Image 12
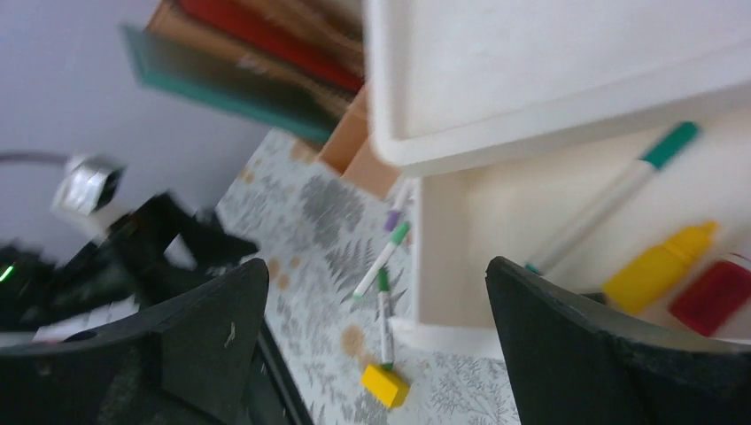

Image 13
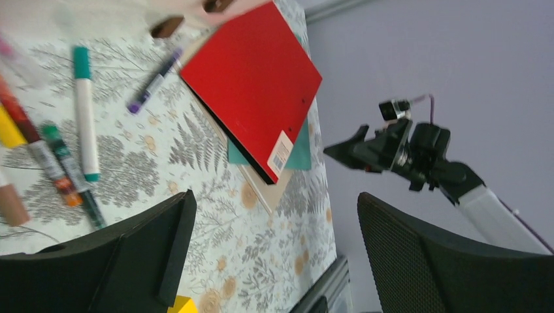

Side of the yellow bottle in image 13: left.
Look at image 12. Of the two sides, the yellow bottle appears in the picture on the right.
